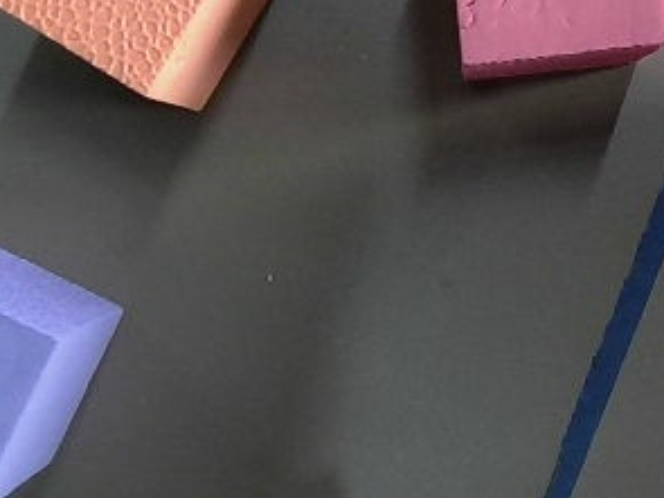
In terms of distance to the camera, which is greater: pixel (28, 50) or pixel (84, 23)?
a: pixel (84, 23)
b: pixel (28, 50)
b: pixel (28, 50)
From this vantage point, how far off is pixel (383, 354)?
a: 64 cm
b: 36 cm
b: 36 cm
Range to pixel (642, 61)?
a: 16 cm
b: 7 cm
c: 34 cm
c: 34 cm
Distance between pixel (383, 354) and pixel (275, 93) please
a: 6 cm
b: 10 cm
b: 10 cm
